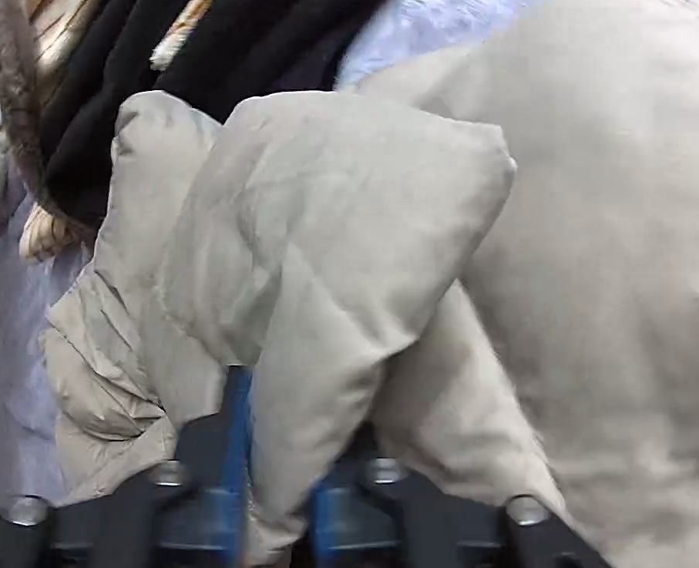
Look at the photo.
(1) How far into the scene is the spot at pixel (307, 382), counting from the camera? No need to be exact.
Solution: About 8 centimeters.
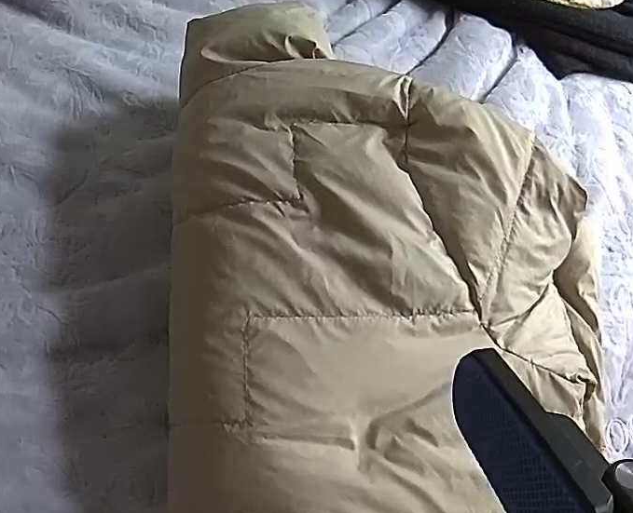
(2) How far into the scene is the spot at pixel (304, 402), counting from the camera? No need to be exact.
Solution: About 30 centimeters.
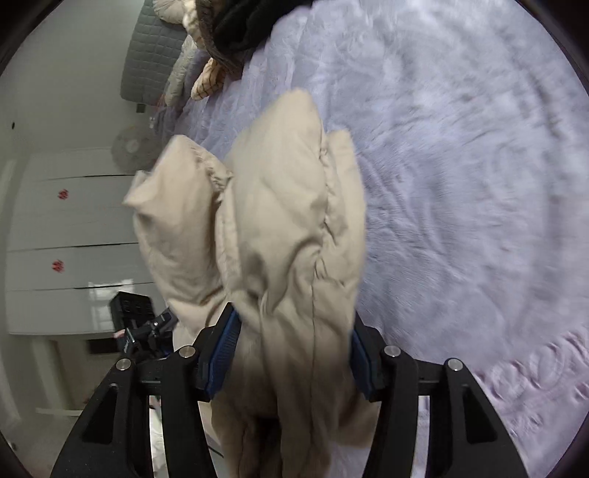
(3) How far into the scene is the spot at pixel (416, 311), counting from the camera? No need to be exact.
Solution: About 13 centimeters.
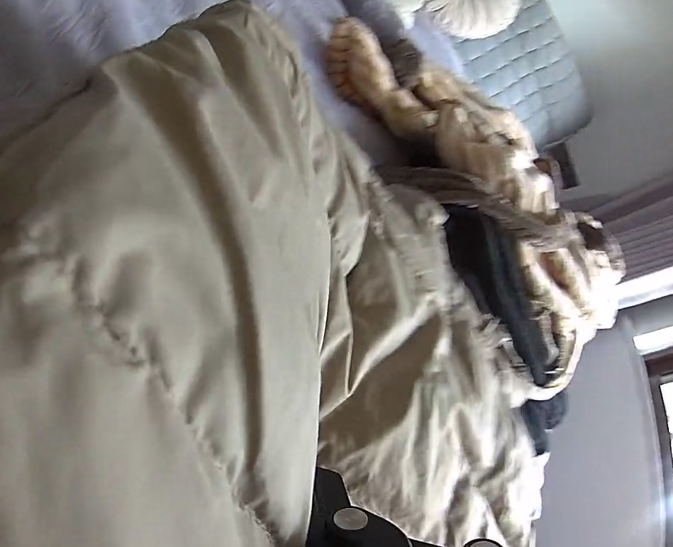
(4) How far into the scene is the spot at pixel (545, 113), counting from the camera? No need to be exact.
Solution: About 149 centimeters.
